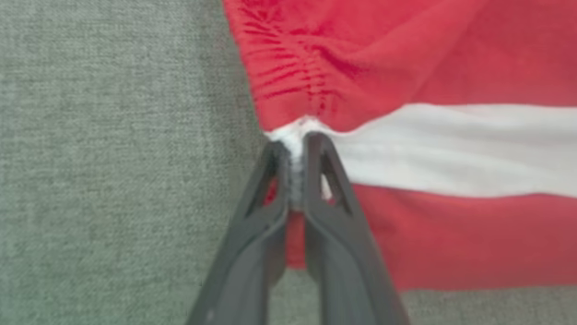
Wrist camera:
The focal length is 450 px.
Estimate how far from the lens point x=102, y=144 is. Report lengths in centimeters. Leave out the unit.
Answer:
12.6
the depth at point x=41, y=298 in centimeters? Leave out the unit.
Answer:
11.3
Check: point x=232, y=186 nearer than 6.5 cm to camera? Yes or no?
Answer:
No
In this picture, how far from the camera is point x=143, y=174 in centimeters? Leave out the unit.
Answer:
12.6
how far between point x=327, y=45 and point x=102, y=144
Report lengths in centimeters. Leave out the unit.
Answer:
6.9
